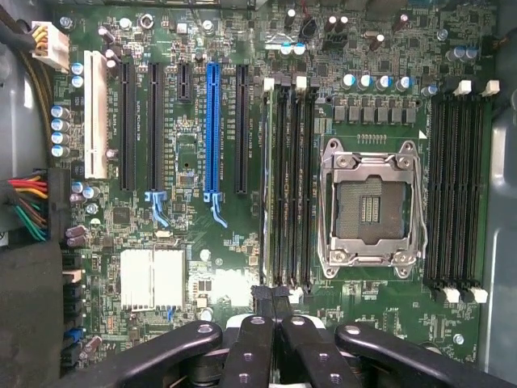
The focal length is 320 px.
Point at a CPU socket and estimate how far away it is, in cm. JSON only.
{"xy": [370, 212], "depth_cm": 23.4}
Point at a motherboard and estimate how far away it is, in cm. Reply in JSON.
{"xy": [299, 147], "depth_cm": 23.1}
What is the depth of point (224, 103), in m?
0.230
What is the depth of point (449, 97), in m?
0.220
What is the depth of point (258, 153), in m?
0.232
